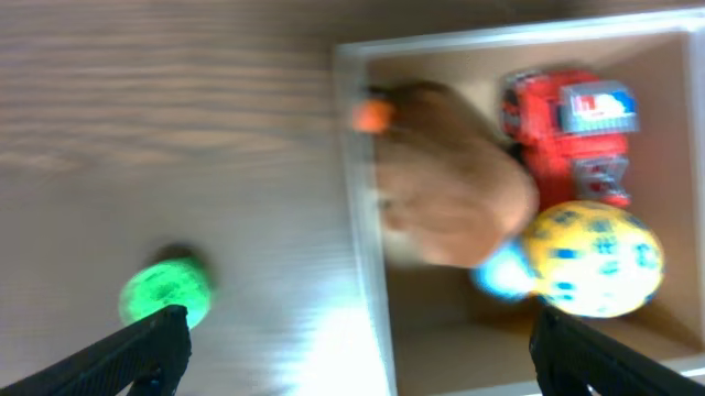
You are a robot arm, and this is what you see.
my fingertips and the green disc: how far apart?
Answer:
19.7 cm
Say whether the yellow ball is less than 9 cm from the pincer tips. Yes or no?
Answer:
no
